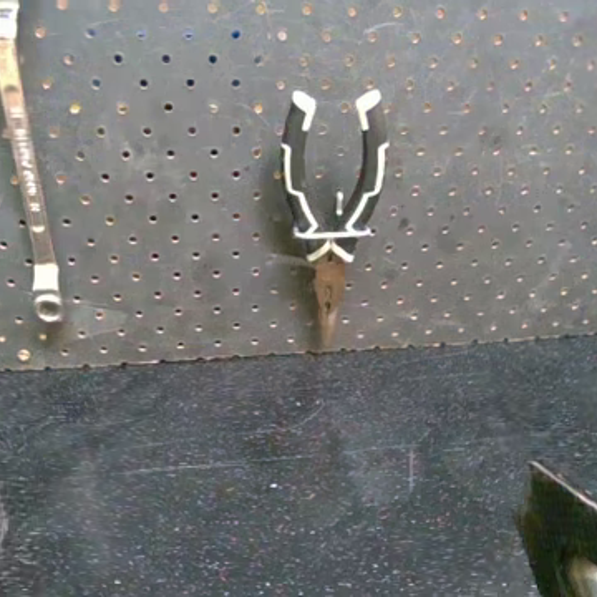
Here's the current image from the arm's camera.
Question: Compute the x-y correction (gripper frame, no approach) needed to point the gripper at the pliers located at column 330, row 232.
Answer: right 3.4 centimetres; down 3.3 centimetres

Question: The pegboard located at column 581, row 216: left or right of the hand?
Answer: right

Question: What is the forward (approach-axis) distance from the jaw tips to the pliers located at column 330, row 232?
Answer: 23.7 centimetres

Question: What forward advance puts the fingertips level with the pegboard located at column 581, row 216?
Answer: 30.4 centimetres

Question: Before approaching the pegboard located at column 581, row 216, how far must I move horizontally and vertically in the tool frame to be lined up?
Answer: right 21.4 centimetres; down 4.0 centimetres

